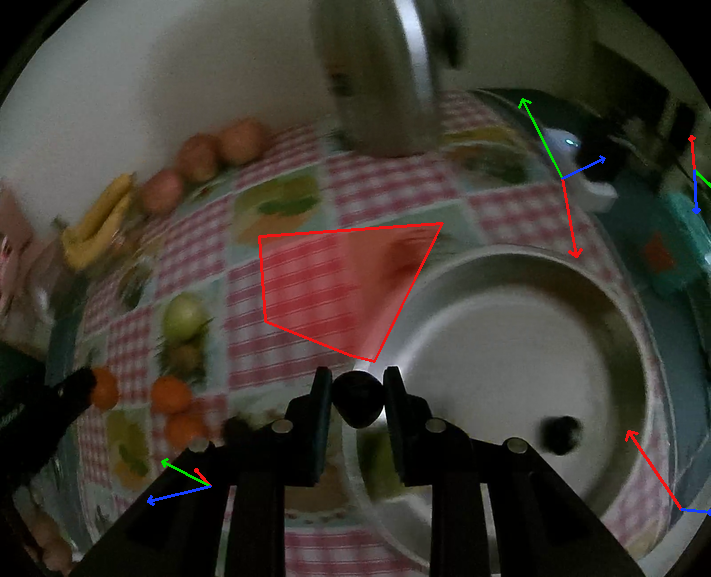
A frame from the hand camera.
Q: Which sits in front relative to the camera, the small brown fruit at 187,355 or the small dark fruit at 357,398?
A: The small dark fruit
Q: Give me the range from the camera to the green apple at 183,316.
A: 21.4 cm
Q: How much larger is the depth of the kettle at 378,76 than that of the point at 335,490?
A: 2.7 cm
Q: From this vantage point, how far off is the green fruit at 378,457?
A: 14.5 cm
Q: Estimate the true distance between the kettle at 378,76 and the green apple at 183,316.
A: 28.9 cm
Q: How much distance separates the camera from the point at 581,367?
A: 15.0 cm
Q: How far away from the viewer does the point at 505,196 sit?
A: 22.3 cm
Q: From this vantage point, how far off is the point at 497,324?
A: 18.1 cm
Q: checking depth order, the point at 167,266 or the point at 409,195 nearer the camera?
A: The point at 409,195
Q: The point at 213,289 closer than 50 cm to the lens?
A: Yes
